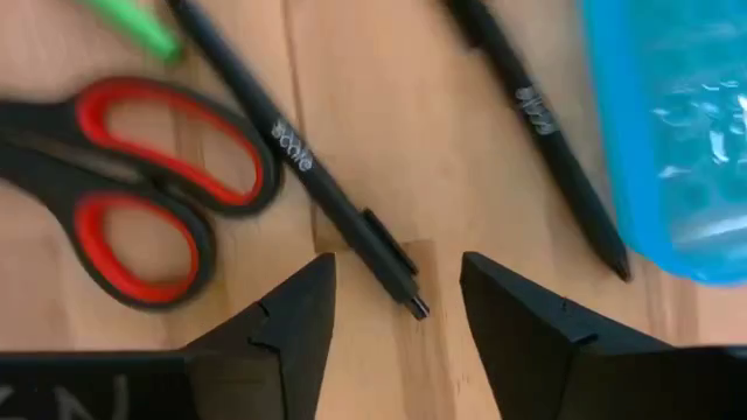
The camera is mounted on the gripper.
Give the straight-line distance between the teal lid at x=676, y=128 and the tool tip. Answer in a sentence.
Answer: Right now, the teal lid at x=676, y=128 is 11.4cm from the gripper tips.
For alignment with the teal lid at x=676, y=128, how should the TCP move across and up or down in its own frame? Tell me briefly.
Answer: Shift 10.0cm to the right and 3.6cm up.
